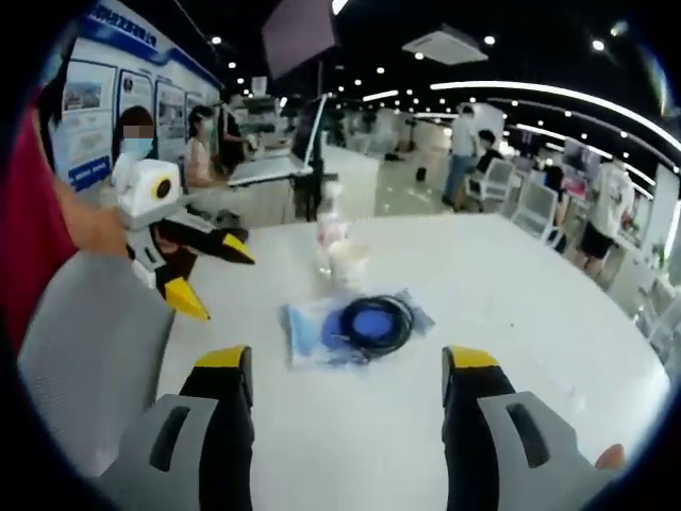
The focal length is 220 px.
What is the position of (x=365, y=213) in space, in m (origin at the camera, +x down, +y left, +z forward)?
(-0.372, -0.196, 2.224)

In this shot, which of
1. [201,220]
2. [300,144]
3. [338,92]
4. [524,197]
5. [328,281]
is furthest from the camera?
[338,92]

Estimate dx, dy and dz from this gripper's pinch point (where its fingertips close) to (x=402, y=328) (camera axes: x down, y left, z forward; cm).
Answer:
(5.6, -7.0, 17.6)

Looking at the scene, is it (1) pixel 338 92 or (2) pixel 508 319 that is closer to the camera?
(2) pixel 508 319

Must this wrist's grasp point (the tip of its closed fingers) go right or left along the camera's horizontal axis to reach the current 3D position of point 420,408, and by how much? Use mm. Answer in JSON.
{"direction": "right", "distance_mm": 80}

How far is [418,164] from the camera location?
472.6cm

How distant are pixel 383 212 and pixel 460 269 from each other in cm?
250.5

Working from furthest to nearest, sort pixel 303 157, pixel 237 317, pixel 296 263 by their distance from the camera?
pixel 303 157, pixel 296 263, pixel 237 317

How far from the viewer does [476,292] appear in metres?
0.41

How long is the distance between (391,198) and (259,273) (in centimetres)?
329.4

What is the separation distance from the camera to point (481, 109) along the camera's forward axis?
134.59 inches

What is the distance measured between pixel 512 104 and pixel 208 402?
5.66 m

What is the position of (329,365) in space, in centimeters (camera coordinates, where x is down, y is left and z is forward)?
(15.1, 2.2, 27.0)

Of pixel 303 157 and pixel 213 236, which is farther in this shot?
pixel 303 157

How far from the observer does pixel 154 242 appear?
0.18 m

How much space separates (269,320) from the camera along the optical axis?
1.089 feet

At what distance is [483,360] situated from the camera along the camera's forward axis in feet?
0.26

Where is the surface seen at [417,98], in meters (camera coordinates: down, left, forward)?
(-3.527, -1.663, 4.175)

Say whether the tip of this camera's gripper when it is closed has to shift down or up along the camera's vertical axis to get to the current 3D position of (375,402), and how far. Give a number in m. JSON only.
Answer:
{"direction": "down", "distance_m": 0.127}

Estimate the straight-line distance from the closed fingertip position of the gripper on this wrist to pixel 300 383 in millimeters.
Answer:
174

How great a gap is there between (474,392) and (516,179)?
379.5 cm

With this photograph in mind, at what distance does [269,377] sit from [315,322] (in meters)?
0.11

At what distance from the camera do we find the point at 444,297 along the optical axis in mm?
400

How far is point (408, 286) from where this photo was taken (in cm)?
42.7

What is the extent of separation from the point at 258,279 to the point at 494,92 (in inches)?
217.33

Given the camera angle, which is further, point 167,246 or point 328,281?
point 328,281

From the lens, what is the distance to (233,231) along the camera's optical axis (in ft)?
1.80
